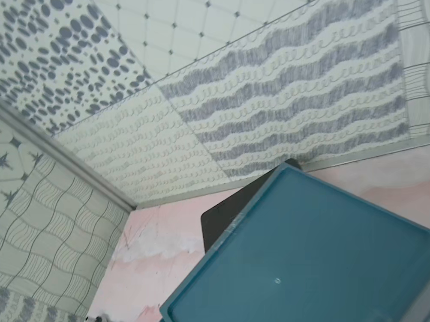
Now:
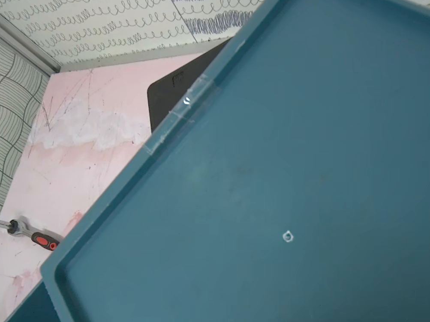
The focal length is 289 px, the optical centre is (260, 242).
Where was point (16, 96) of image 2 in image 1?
[106, 228]
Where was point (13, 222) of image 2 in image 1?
[98, 318]
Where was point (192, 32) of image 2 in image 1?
[229, 176]
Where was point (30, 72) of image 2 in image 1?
[116, 211]
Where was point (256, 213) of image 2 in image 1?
[268, 276]
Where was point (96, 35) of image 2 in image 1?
[164, 184]
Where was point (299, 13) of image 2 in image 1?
[283, 185]
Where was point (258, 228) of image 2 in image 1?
[269, 282]
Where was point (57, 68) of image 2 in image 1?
[134, 207]
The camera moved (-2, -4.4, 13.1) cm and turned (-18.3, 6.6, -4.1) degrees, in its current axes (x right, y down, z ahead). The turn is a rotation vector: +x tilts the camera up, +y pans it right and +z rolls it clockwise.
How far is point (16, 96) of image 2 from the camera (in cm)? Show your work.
Same point in image 1: (106, 228)
Lens distortion: small, but non-square pixels can throw off triangulation
Estimated depth ≈ 61.0 cm
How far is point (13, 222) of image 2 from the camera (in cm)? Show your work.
Same point in image 1: (98, 318)
Lens distortion: small, but non-square pixels can throw off triangulation
Estimated depth ≈ 51.9 cm
